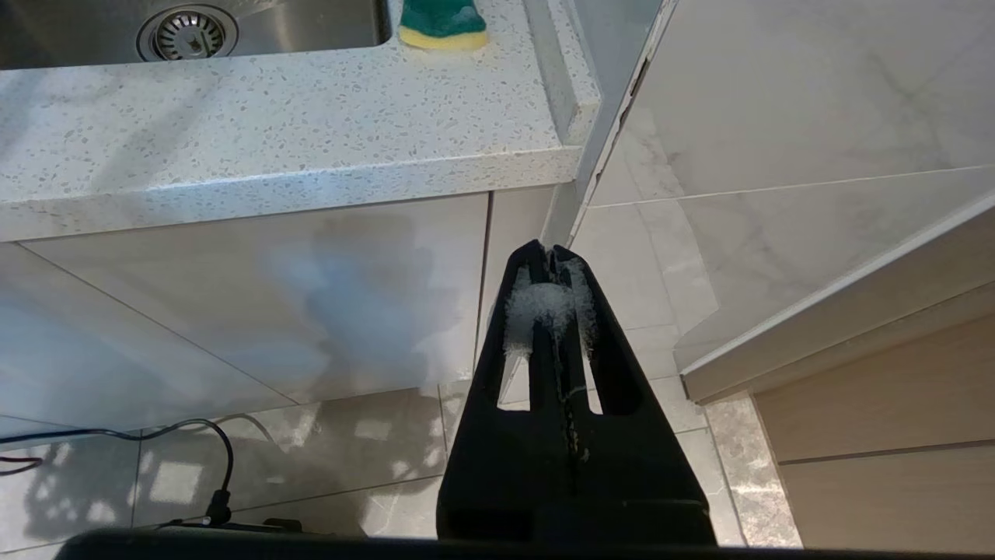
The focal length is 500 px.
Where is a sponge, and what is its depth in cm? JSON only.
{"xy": [444, 26], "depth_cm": 31.4}
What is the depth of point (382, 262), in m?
0.438
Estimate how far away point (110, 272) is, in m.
0.374
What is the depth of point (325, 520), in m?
0.910
